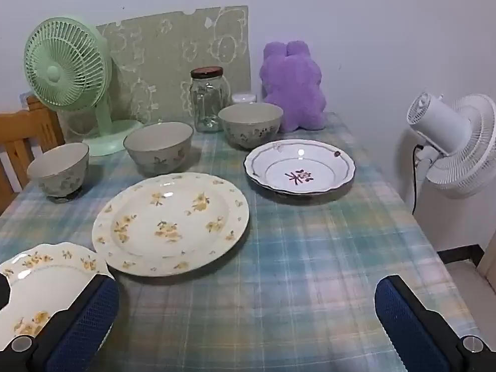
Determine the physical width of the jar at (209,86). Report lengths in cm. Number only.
8.4
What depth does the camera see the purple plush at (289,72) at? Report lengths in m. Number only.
0.627
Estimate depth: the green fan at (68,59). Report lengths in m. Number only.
0.465
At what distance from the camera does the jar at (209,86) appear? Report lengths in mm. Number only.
618
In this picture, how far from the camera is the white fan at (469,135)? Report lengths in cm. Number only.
58.9
